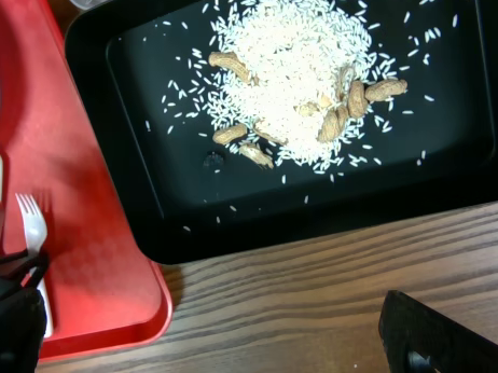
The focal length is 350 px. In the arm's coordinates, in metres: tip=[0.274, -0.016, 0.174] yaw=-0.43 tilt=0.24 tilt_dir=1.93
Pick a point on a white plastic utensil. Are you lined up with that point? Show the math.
White plastic utensil: pixel (32, 216)
Spot straight below the gripper: (254, 163)
Error right in the picture ≈ -0.202 m
Error up in the picture ≈ -0.059 m
Picture right, in the arm's axes = (cos(yaw), sin(yaw)) = (cos(-0.43), sin(-0.43)) = (0.909, -0.417)
Picture up, in the arm's axes = (-sin(yaw), cos(yaw)) = (0.417, 0.909)
Move = error right × picture right + error up × picture up = -0.202 × (0.909, -0.417) + (-0.059) × (0.417, 0.909) = (-0.208, 0.031) m
New position = tip + move = (0.274, -0.016) + (-0.208, 0.031) = (0.066, 0.015) m
Distance to move = √((-0.208)² + 0.031²) = 0.210 m
Lined up (within 0.02 m)? 0.210 ≥ 0.02, so no
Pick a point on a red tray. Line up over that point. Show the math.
Red tray: pixel (109, 293)
Spot straight below the gripper: (254, 163)
Error right in the picture ≈ -0.132 m
Error up in the picture ≈ -0.132 m
Picture right, in the arm's axes = (cos(yaw), sin(yaw)) = (cos(-0.43), sin(-0.43)) = (0.909, -0.417)
Picture up, in the arm's axes = (-sin(yaw), cos(yaw)) = (0.417, 0.909)
Move = error right × picture right + error up × picture up = -0.132 × (0.909, -0.417) + (-0.132) × (0.417, 0.909) = (-0.175, -0.065) m
New position = tip + move = (0.274, -0.016) + (-0.175, -0.065) = (0.099, -0.081) m
Distance to move = √((-0.175)² + (-0.065)²) = 0.187 m
Already lined up (within 0.02 m)? 0.187 ≥ 0.02, so no
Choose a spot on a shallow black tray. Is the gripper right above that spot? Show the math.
Shallow black tray: pixel (482, 130)
Spot straight below the gripper: (254, 163)
Error right in the picture ≈ 0.151 m
Error up in the picture ≈ 0.030 m
Picture right, in the arm's axes = (cos(yaw), sin(yaw)) = (cos(-0.43), sin(-0.43)) = (0.909, -0.417)
Picture up, in the arm's axes = (-sin(yaw), cos(yaw)) = (0.417, 0.909)
Move = error right × picture right + error up × picture up = 0.151 × (0.909, -0.417) + 0.030 × (0.417, 0.909) = (0.150, -0.036) m
New position = tip + move = (0.274, -0.016) + (0.150, -0.036) = (0.424, -0.052) m
Distance to move = √(0.150² + (-0.036)²) = 0.154 m
Lined up (within 0.02 m)? 0.154 ≥ 0.02, so no
